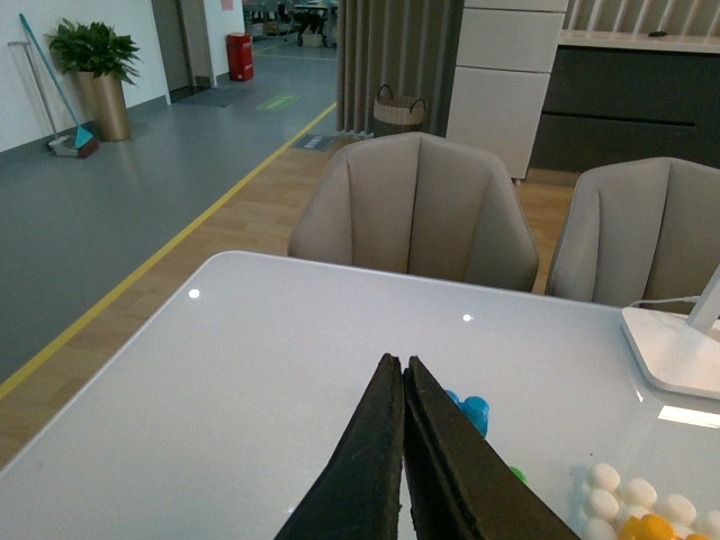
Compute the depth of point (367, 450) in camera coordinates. 6.9 cm
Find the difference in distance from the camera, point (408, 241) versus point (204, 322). 21.1 cm
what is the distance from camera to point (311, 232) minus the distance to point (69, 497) 43.0 cm
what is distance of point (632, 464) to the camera 47.8 cm
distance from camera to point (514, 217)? 79.0 cm
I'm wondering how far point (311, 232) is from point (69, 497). 55.7 cm
